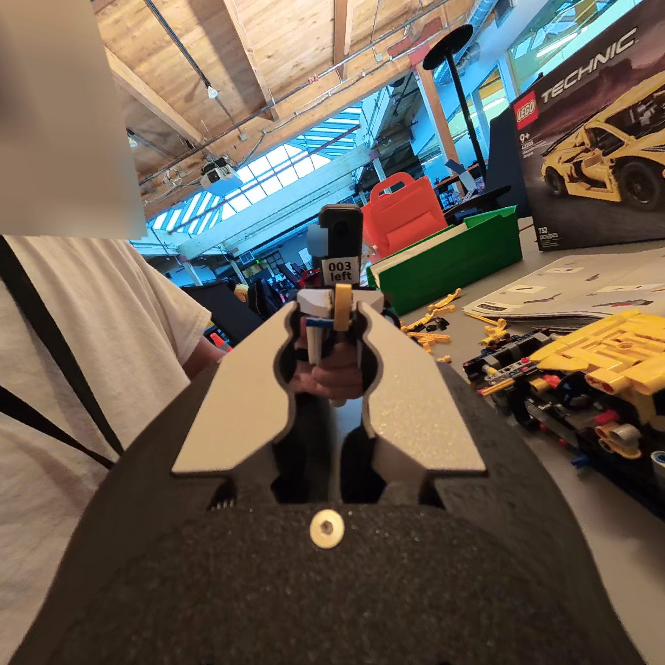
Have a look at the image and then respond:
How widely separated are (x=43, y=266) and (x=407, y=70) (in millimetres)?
6046

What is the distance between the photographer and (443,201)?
478.6cm

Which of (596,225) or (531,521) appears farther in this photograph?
(596,225)

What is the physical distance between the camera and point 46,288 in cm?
25.4

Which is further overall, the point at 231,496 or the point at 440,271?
the point at 440,271

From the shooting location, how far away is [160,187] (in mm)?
4797

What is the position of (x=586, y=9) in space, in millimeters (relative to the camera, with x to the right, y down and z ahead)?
(3230, -4104, 3612)

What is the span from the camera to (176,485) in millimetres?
60

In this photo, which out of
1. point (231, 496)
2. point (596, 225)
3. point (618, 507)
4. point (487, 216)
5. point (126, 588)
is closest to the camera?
point (126, 588)

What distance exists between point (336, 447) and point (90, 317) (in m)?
0.27

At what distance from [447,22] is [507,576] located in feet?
21.21

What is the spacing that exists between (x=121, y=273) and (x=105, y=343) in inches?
4.15

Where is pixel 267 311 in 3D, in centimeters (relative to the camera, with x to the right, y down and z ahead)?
(-82.7, -26.9, 362.2)

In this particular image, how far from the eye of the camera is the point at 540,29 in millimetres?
4154

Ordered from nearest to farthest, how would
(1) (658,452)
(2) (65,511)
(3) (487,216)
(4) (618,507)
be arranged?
1. (1) (658,452)
2. (4) (618,507)
3. (2) (65,511)
4. (3) (487,216)

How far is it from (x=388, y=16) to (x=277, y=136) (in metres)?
2.21

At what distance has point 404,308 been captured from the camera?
0.58m

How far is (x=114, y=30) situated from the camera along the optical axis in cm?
261.4

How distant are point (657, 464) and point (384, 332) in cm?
12.9

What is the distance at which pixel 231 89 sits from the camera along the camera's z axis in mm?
3975

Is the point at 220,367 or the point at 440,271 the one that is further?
the point at 440,271

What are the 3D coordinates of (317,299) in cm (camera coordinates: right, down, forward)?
(-0.9, -2.1, 17.8)

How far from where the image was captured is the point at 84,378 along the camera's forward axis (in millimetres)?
239
